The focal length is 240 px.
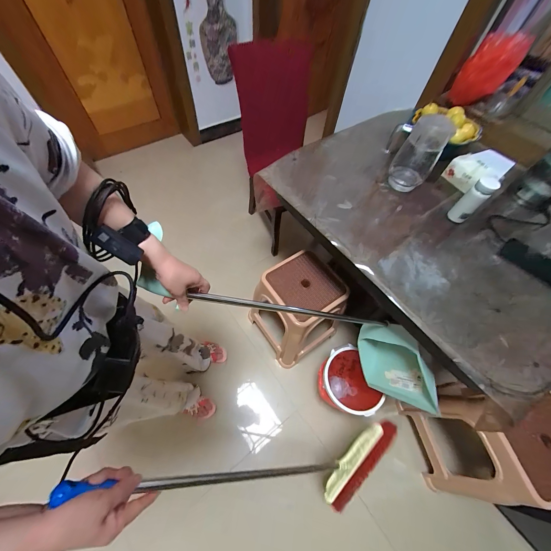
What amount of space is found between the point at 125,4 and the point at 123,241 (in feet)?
5.735

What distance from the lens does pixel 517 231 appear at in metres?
0.779

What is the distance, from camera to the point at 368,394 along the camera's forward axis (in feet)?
3.481

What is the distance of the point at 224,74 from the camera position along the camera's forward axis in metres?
1.607

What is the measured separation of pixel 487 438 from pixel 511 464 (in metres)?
0.073

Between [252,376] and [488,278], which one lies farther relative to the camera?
[252,376]

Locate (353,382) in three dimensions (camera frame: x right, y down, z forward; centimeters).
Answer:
(35.6, 48.5, 109.5)

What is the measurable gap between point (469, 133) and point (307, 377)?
1.193m

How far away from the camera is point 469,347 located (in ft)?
1.934

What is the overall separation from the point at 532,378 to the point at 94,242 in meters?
0.907

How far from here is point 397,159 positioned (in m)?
0.770

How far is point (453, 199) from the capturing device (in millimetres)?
799

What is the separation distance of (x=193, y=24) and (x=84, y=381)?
184.0 centimetres

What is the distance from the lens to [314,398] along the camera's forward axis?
1171 millimetres

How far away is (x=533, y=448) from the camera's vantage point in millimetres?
747

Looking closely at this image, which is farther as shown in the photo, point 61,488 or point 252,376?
point 252,376

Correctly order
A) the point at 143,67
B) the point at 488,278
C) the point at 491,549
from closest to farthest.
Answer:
the point at 488,278, the point at 491,549, the point at 143,67

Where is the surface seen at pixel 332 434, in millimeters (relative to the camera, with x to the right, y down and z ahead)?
(255, 706, 1073)

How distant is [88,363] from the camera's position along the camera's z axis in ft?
1.122

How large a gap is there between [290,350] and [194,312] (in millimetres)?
566

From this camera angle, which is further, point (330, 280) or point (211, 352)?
point (211, 352)

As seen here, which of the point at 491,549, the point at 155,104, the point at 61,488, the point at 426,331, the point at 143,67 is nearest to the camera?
the point at 61,488

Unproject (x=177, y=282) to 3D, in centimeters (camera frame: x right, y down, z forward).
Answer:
(-18.7, 1.4, 46.1)
